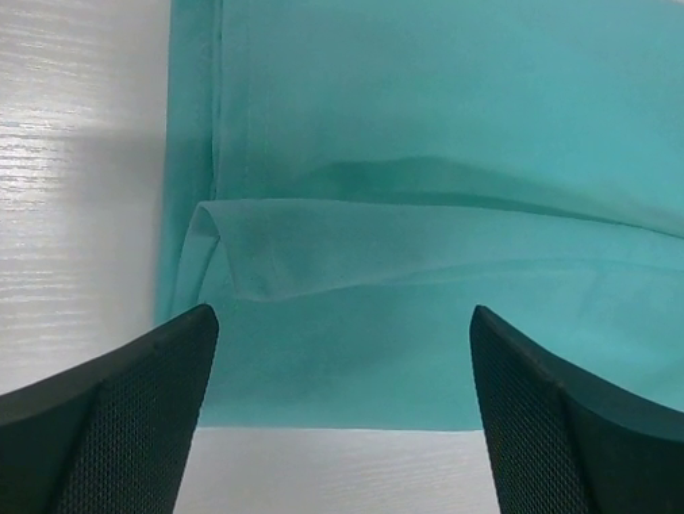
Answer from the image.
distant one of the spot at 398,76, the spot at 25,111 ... the spot at 398,76
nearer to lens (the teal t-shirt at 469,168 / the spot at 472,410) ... the teal t-shirt at 469,168
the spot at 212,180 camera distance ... 7.0 inches
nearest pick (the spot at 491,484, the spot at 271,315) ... the spot at 271,315
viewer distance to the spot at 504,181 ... 8.7 inches
